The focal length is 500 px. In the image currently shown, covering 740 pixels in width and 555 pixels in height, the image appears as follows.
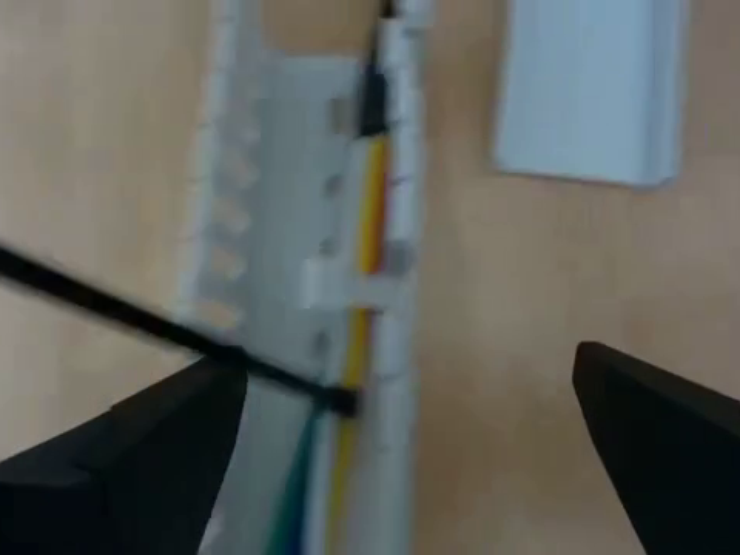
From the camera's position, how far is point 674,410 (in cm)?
7.7

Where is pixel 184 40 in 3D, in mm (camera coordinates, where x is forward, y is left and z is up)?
(174, 66, 83)

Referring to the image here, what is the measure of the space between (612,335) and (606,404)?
0.178ft

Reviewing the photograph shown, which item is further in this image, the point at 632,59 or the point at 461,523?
the point at 632,59

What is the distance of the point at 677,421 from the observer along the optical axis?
76 mm

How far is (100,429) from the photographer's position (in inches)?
2.61

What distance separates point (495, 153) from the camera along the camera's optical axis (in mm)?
156

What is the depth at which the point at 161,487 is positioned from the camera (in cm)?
7.0

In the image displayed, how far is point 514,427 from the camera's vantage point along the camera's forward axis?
0.140 meters

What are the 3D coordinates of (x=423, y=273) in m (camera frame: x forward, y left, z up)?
(0.150, -0.016, 0.001)

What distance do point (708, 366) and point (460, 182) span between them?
0.285ft

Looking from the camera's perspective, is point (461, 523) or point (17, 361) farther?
point (17, 361)

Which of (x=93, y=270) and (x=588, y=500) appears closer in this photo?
(x=588, y=500)

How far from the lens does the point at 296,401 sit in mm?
143

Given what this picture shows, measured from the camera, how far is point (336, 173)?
15.9cm

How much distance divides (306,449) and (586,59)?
0.147 meters

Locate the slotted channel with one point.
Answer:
(313,264)
